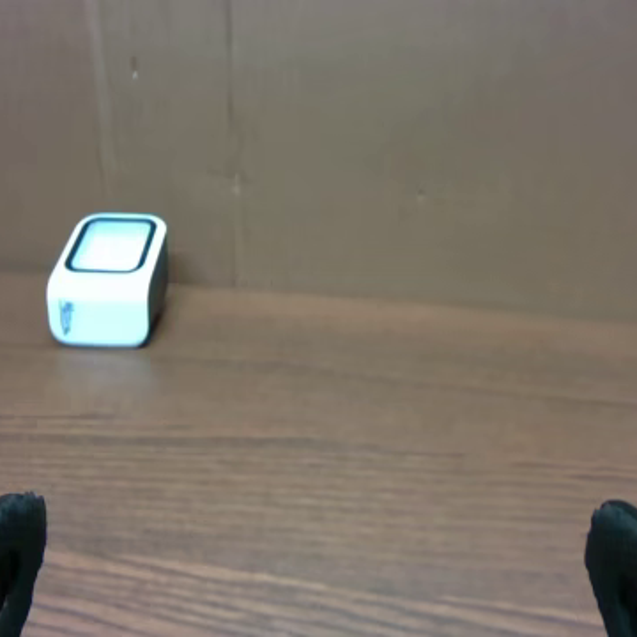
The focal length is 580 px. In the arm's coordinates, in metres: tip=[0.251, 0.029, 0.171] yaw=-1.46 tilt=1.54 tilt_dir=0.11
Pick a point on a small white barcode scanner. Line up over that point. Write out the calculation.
Small white barcode scanner: at (105, 291)
Spot straight below the gripper: below the image
Gap right in the image ~ -0.179 m
Gap up in the image ~ 0.380 m
Image right, in the arm's axes = (cos(yaw), sin(yaw)) = (cos(-1.46), sin(-1.46)) = (0.111, -0.994)
Image up, in the arm's axes = (-sin(yaw), cos(yaw)) = (0.994, 0.111)
Move = gap right * image right + gap up * image up = -0.179 * (0.111, -0.994) + 0.380 * (0.994, 0.111) = (0.358, 0.220) m
Goal = tip + move = (0.251, 0.029) + (0.358, 0.220) = (0.609, 0.249) m
Distance to move = sqrt(0.358**2 + 0.220**2) = 0.420 m
Lined up to begin with (within 0.02 m)? 0.420 >= 0.02, so no
